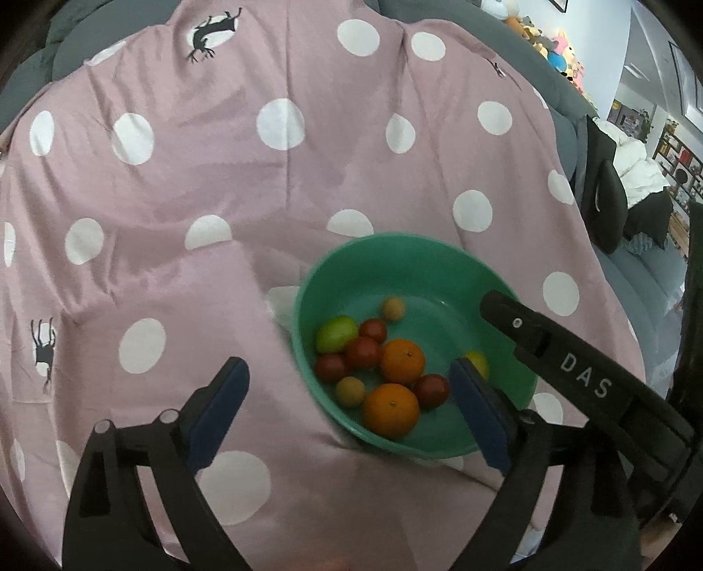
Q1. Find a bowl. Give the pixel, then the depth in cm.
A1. (409, 251), 27.2 centimetres

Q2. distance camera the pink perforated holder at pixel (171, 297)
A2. I can't see the pink perforated holder here.

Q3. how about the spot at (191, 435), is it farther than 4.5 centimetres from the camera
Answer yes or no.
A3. Yes.

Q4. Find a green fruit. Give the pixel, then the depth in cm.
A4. (336, 334), 23.5 centimetres

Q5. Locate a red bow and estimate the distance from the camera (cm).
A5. I can't find the red bow in this picture.

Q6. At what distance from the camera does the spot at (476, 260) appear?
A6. 25.4 centimetres.

